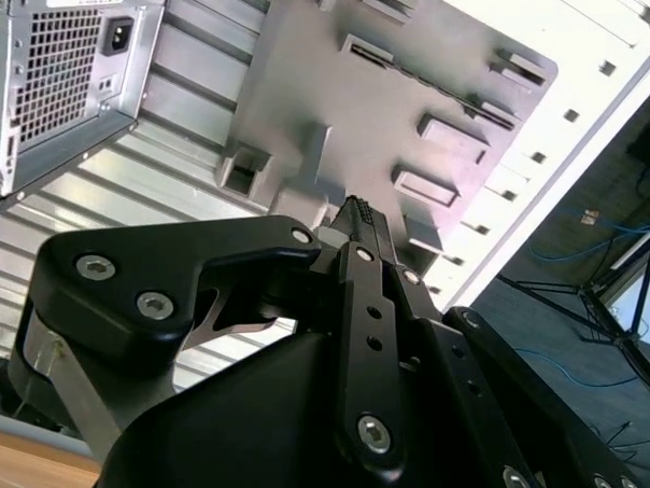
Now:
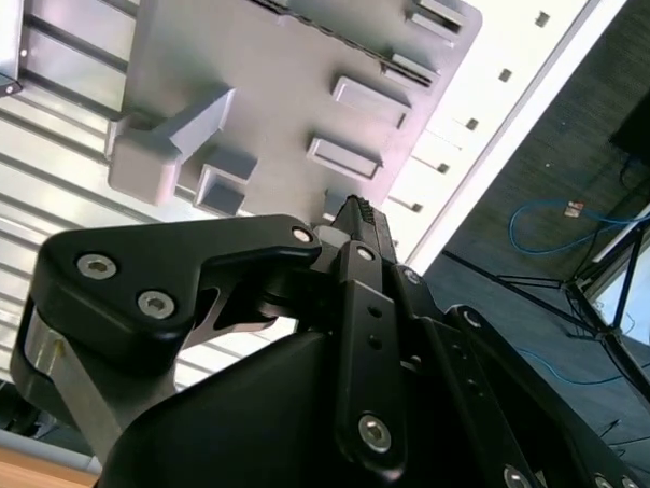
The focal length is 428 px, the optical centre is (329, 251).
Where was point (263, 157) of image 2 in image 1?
[351, 186]
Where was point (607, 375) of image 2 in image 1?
[620, 378]
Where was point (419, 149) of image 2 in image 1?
[490, 179]
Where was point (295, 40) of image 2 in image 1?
[391, 87]
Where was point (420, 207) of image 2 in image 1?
[486, 230]
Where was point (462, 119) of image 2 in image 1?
[529, 153]
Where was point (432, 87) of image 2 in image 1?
[513, 130]
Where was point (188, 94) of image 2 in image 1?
[290, 131]
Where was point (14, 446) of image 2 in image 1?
[63, 446]
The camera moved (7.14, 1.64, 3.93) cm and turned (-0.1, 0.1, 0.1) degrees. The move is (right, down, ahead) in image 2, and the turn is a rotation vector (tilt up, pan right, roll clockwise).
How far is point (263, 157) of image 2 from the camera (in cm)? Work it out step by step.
Match in image 1: (351, 186)
Lens distortion: small
Without the rotation = (351, 186) rotated by (0.1, -0.1, -0.1) degrees = (350, 185)
Parallax in x = 350 - 263 = 87 px
Pixels from centre = 350 - 329 = 21 px
Depth = (focal length * move right - pixels from centre * move ahead) / parallax = (428 * 7.14 - 21 * 3.93) / 87 = (3055.92 - 82.53) / 87 = 2973.39 / 87 = 34.2 cm
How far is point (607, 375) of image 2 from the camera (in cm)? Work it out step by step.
Match in image 1: (620, 378)
Lens distortion: small
Without the rotation = (620, 378) rotated by (0.1, -0.1, -0.1) degrees = (619, 377)
Parallax in x = 619 - 607 = 12 px
Pixels from centre = 619 - 329 = 290 px
Depth = (focal length * move right - pixels from centre * move ahead) / parallax = (428 * 7.14 - 290 * 3.93) / 12 = (3055.92 - 1139.7) / 12 = 1916.22 / 12 = 159.7 cm
